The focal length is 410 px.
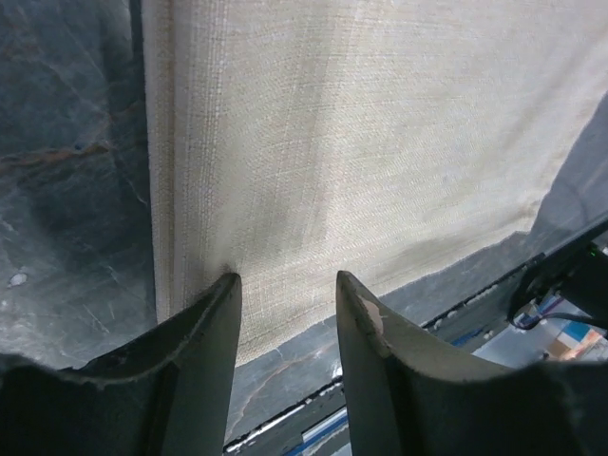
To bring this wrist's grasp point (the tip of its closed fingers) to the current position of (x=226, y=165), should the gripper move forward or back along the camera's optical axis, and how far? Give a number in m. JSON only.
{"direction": "back", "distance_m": 0.033}

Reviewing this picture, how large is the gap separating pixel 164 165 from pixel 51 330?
0.060 metres

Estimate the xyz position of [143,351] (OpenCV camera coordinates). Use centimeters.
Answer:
(-3.1, 2.4, 7.9)

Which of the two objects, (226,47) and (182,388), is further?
(226,47)

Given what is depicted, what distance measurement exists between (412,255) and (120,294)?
147 millimetres

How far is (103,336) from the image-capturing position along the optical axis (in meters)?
0.130

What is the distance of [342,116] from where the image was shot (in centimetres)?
13.5

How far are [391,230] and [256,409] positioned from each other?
0.406 ft

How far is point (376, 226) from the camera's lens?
0.183m

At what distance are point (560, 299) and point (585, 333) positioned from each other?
391 millimetres

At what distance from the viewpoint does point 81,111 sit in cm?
8.9

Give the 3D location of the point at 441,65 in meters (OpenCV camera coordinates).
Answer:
(0.049, -0.059, 0.149)

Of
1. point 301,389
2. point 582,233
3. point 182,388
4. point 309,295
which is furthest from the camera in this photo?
point 582,233

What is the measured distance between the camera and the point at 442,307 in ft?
1.017

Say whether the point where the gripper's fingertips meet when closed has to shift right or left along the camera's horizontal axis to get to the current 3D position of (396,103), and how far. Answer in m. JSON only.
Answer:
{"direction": "right", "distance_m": 0.040}

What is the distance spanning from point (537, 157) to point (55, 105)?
0.803 ft

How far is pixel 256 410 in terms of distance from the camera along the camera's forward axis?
225mm

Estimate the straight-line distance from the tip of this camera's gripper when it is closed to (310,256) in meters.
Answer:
0.021

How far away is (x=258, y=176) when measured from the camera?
0.127 m

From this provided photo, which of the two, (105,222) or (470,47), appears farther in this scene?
(470,47)

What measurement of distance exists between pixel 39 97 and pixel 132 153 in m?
0.024

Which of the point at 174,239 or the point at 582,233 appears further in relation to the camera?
the point at 582,233

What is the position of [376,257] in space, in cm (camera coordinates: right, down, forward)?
(3.5, 1.4, 19.8)

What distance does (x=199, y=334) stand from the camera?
88 millimetres

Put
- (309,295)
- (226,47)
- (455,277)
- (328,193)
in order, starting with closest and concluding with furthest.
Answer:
1. (226,47)
2. (328,193)
3. (309,295)
4. (455,277)

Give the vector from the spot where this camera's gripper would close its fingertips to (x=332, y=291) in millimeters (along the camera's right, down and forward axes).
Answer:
(20, 10, 42)

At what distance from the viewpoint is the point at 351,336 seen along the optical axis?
0.344ft
